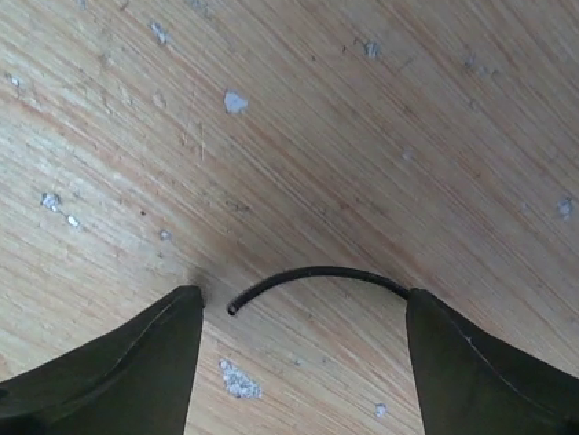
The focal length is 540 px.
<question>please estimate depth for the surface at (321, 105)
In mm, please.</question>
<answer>133</answer>
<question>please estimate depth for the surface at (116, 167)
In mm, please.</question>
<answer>139</answer>
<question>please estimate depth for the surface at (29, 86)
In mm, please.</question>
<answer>131</answer>
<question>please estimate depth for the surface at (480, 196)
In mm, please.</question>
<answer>141</answer>
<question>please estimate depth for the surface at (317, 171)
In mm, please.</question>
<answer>139</answer>
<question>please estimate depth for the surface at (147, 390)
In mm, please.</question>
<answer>101</answer>
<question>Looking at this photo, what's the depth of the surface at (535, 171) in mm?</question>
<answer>139</answer>
